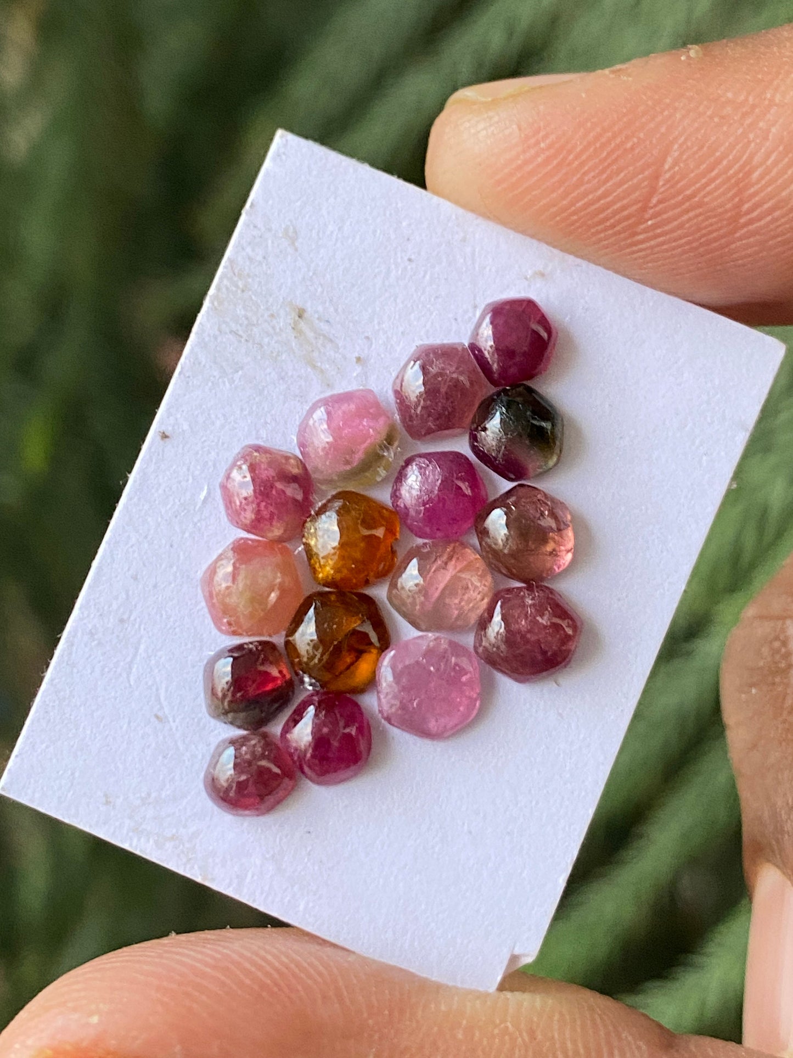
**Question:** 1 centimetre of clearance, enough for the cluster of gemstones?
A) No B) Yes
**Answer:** A

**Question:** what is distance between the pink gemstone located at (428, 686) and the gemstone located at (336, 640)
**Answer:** 0.6 centimetres

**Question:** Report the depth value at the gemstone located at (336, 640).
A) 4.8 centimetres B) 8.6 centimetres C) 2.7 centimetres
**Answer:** B

